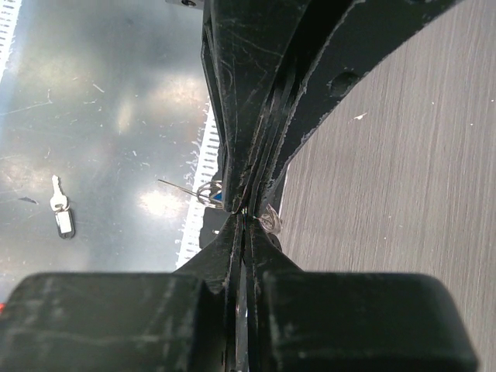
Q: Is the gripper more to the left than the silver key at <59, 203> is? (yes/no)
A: No.
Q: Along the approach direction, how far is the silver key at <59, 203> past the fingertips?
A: 0.191 metres.
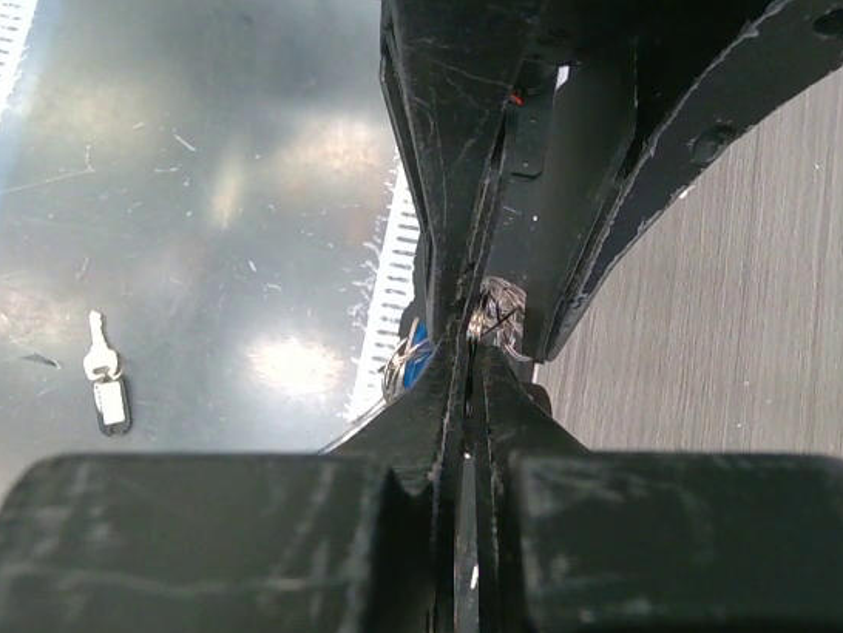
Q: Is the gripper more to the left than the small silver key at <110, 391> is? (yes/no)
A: No.
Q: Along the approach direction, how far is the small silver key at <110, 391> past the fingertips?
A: 0.148 metres.
